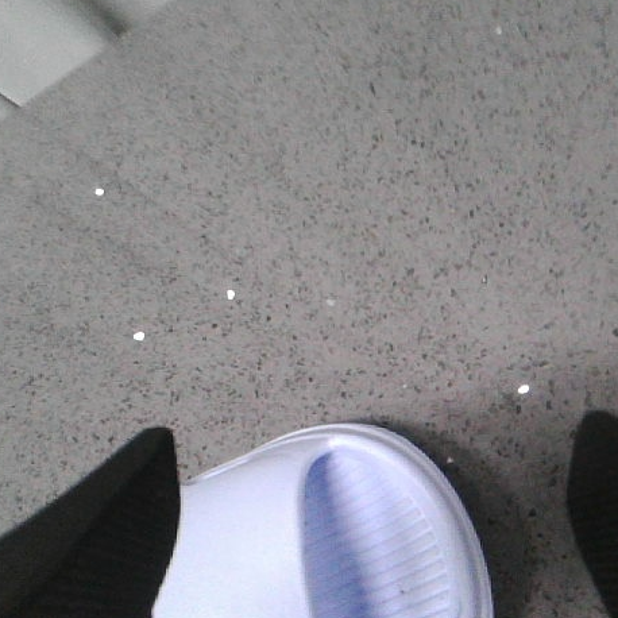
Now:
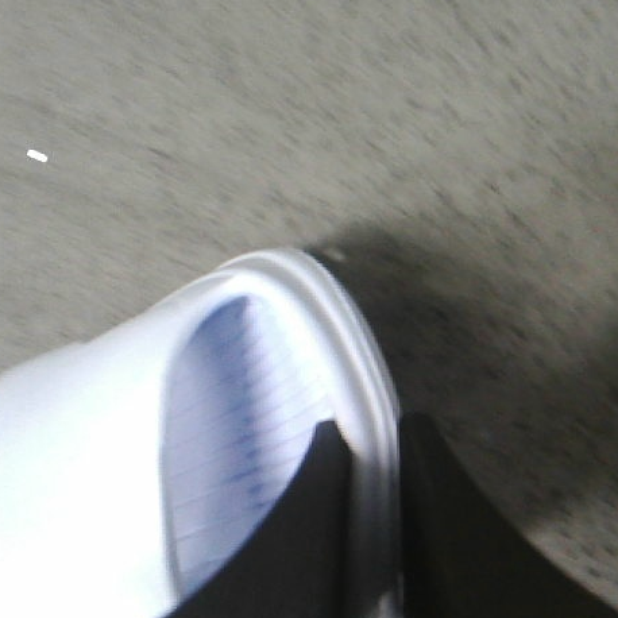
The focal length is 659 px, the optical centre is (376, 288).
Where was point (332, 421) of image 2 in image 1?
moved
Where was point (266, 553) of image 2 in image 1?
on the gripper
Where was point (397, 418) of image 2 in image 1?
on the gripper
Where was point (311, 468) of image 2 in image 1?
on the gripper
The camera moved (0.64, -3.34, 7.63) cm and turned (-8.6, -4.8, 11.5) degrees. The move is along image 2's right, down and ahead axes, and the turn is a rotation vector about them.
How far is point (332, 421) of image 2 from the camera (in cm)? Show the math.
Same point in image 1: it moved, so can't triangulate
Estimated depth ≈ 11.2 cm
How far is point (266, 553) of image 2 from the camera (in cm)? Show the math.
Same point in image 1: it moves with the camera, so can't triangulate
Estimated depth ≈ 7.5 cm
